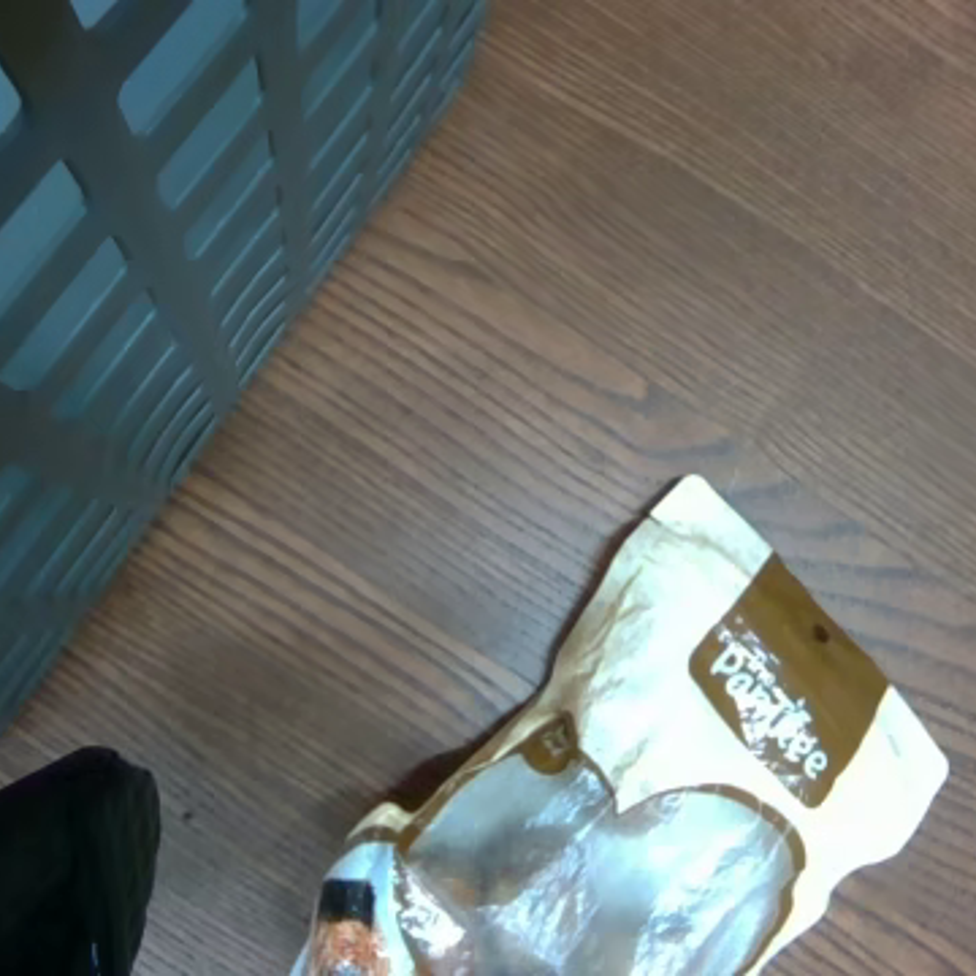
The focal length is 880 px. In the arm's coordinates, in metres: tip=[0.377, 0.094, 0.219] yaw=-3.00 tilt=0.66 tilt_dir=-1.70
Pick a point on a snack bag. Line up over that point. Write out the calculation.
Snack bag: at (714, 768)
Going straight down, the gripper lands at: (431, 693)
Error right in the picture ~ 0.092 m
Error up in the picture ~ -0.023 m
Picture right, in the arm's axes = (cos(yaw), sin(yaw)) = (cos(-3.00), sin(-3.00)) = (-0.990, -0.141)
Picture up, in the arm's axes = (-sin(yaw), cos(yaw)) = (0.141, -0.990)
Move = error right * picture right + error up * picture up = 0.092 * (-0.990, -0.141) + (-0.023) * (0.141, -0.990) = (-0.094, 0.010) m
New position = tip + move = (0.377, 0.094) + (-0.094, 0.010) = (0.283, 0.104) m
Length of the move = sqrt((-0.094)**2 + 0.010**2) = 0.095 m
Lined up already (within 0.02 m)? 0.095 >= 0.02, so no
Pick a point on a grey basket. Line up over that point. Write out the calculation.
Grey basket: at (14, 253)
Going straight down, the gripper lands at: (431, 693)
Error right in the picture ~ -0.067 m
Error up in the picture ~ 0.065 m
Picture right, in the arm's axes = (cos(yaw), sin(yaw)) = (cos(-3.00), sin(-3.00)) = (-0.990, -0.141)
Picture up, in the arm's axes = (-sin(yaw), cos(yaw)) = (0.141, -0.990)
Move = error right * picture right + error up * picture up = -0.067 * (-0.990, -0.141) + 0.065 * (0.141, -0.990) = (0.075, -0.055) m
New position = tip + move = (0.377, 0.094) + (0.075, -0.055) = (0.452, 0.039) m
Length of the move = sqrt(0.075**2 + (-0.055)**2) = 0.093 m
Lined up already (within 0.02 m)? 0.093 >= 0.02, so no
